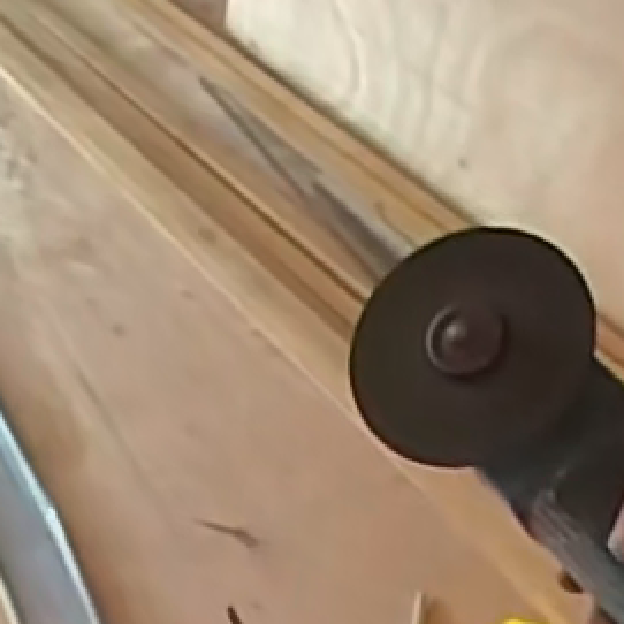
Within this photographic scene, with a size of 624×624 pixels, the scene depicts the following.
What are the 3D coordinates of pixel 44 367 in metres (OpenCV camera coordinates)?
(-0.236, 0.050, 1.237)

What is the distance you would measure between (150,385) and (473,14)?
49.7 centimetres

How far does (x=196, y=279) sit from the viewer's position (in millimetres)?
1314

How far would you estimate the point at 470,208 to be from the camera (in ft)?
4.361

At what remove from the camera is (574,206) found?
1129 mm

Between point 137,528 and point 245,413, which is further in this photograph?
point 245,413

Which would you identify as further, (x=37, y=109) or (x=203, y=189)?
(x=37, y=109)

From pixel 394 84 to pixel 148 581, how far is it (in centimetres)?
72.4

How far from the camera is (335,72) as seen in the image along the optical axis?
1650mm

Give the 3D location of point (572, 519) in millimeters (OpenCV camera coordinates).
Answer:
(93, 74, 470)

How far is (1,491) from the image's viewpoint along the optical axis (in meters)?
1.043

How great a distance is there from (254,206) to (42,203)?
0.256 m

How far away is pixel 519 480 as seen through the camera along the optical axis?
18.90 inches

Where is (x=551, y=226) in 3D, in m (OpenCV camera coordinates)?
(0.210, -0.075, 1.161)

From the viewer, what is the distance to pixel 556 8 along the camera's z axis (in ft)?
4.032

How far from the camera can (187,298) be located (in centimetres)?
131.2

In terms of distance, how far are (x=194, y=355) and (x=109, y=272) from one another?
18.9 centimetres

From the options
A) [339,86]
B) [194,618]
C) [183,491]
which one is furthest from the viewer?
[339,86]

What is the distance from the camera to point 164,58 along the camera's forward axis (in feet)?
6.239

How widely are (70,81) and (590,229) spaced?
0.854m

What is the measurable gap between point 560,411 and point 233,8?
1.596 meters

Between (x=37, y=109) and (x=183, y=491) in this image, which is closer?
(x=183, y=491)

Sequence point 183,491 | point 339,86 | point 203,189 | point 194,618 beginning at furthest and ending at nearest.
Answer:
point 339,86
point 203,189
point 183,491
point 194,618
